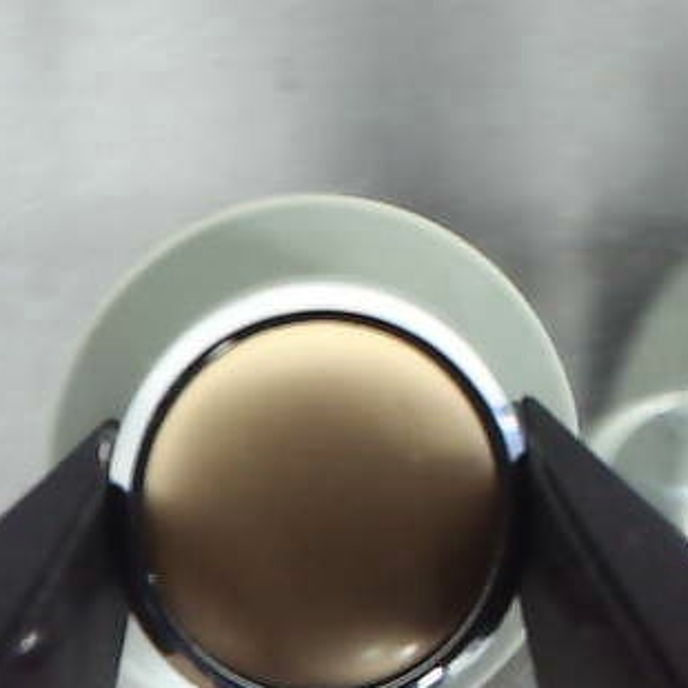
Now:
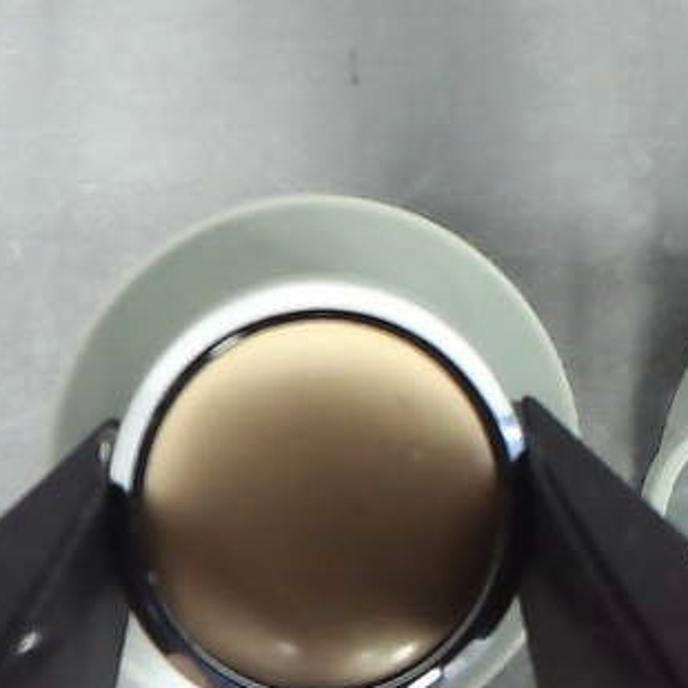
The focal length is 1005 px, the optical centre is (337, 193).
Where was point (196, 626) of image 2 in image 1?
moved
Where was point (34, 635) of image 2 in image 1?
on the gripper
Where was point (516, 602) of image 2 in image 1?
on the gripper
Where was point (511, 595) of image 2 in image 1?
on the gripper
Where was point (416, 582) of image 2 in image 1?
moved
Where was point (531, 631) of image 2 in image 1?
on the gripper
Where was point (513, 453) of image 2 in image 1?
on the gripper
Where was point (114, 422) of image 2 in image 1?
on the gripper
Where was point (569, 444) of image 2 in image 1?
on the gripper
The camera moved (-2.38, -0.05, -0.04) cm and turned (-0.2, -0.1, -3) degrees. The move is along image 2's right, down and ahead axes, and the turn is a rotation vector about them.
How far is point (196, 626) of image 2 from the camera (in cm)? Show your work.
Same point in image 1: it moved, so can't triangulate
Depth: about 10.4 cm
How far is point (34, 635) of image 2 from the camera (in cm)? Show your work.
Same point in image 1: it moves with the camera, so can't triangulate
Depth: about 8.4 cm
